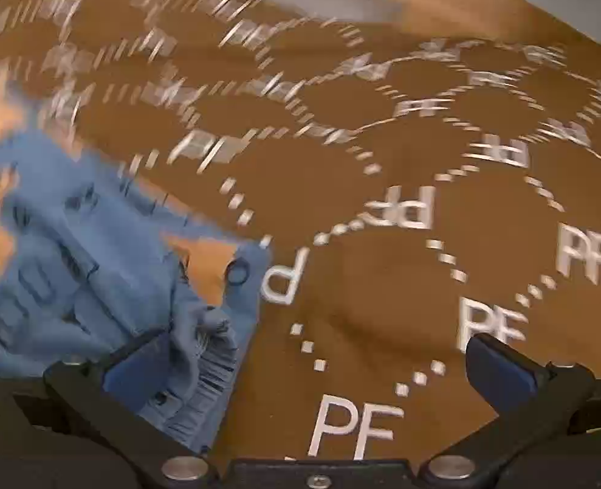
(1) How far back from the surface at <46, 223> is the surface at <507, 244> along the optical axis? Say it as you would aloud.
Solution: five centimetres
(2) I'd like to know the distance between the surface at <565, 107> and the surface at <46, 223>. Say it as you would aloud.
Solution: thirty-two centimetres
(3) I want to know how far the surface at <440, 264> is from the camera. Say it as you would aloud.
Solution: twenty centimetres
